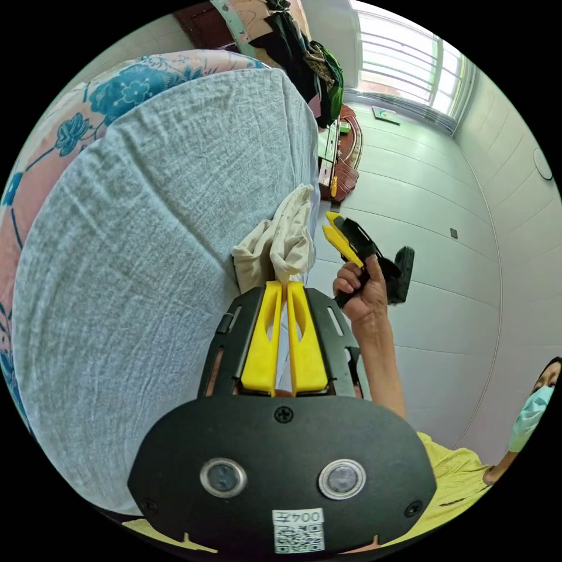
**Question:** For the spot at pixel (205, 277) and the spot at pixel (231, 287), which is farther from the camera?
**Answer:** spot at pixel (231, 287)

**Question:** Give the depth of the spot at pixel (213, 271) relative to the camera. In mm, please. Digits only.
**Answer:** 179

**Question:** depth from camera for the spot at pixel (350, 179)
In mm, please. Digits only.
**Answer:** 1705

**Question:** For this image, determine the depth of the spot at pixel (244, 365). In mm, please. Digits only.
**Answer:** 68

**Question:** quick check: the spot at pixel (181, 209) or the spot at pixel (246, 159) closer to cam?
**Answer:** spot at pixel (181, 209)

**Question:** Measure the spot at pixel (350, 179) to the spot at pixel (231, 287), straight line. In mm, please. Digits only.
**Answer:** 2193

**Question:** Tell me the distance between the spot at pixel (244, 365) and the spot at pixel (205, 277). In mm, please. Digits only.
**Answer:** 126

